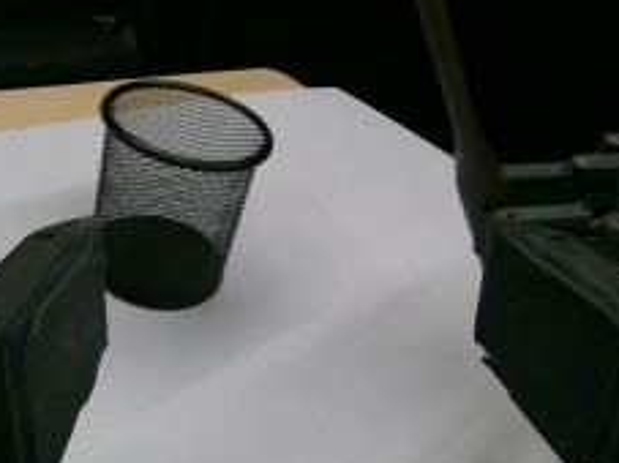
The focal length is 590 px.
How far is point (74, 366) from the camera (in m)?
0.090
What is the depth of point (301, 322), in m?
0.358
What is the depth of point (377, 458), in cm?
29.4
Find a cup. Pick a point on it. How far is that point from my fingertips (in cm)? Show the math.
Where the fingertips would meet: pixel (308, 269), depth ≈ 11.2 cm
Cup: pixel (186, 137), depth ≈ 35.3 cm
Forward = object depth - fingertip depth = 35.3 - 11.2 = 24.1 cm
Right of the fingertips ≈ -5.1 cm
Down from the fingertips ≈ -7.4 cm
Distance = √(forward² + right² + down²) = √(24.1² + (-5.1)² + (-7.4)²) = 25.7 cm
